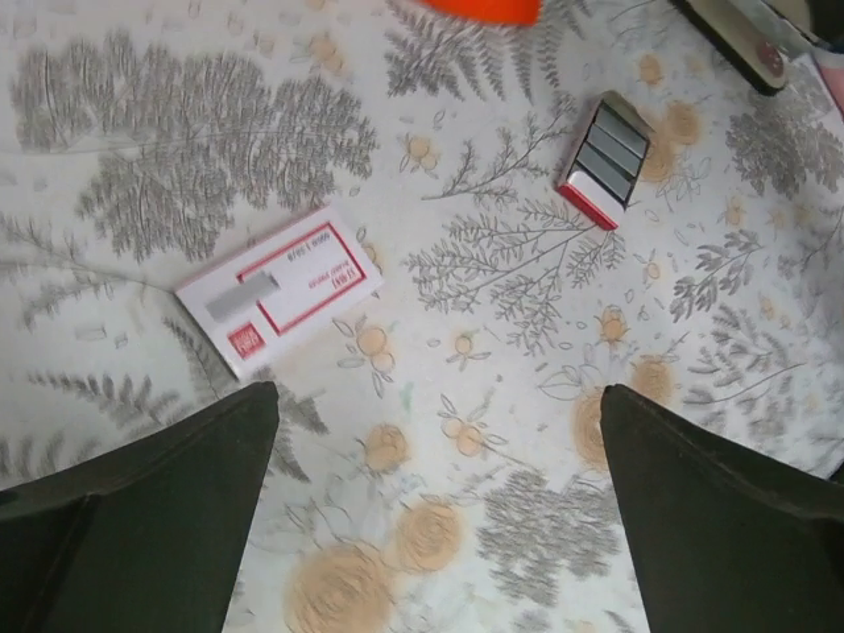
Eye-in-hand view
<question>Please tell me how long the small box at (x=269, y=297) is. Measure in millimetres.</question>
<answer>close to 66 millimeters</answer>
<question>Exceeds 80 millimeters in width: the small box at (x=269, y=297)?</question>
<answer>no</answer>
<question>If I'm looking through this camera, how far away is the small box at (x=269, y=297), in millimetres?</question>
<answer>I'd estimate 210 millimeters.</answer>
